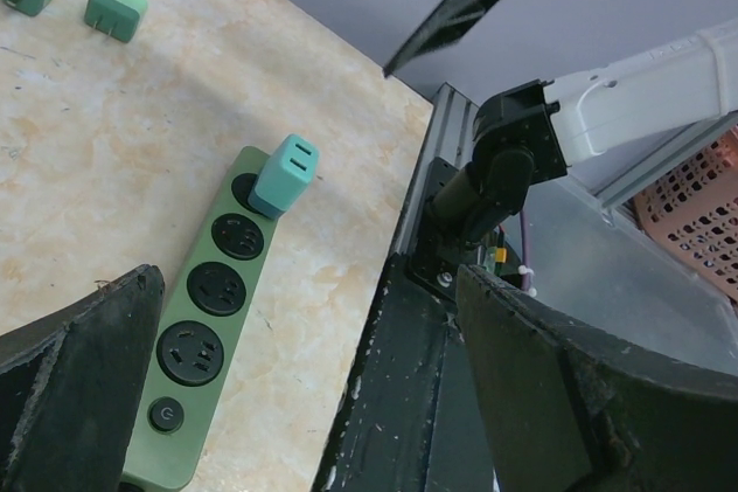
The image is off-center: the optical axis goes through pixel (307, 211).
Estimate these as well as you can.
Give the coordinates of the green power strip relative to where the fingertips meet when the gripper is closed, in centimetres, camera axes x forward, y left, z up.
14.6, 5.6, -2.8

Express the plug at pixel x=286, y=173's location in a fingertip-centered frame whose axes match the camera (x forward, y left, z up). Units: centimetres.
17.6, 1.3, 4.4

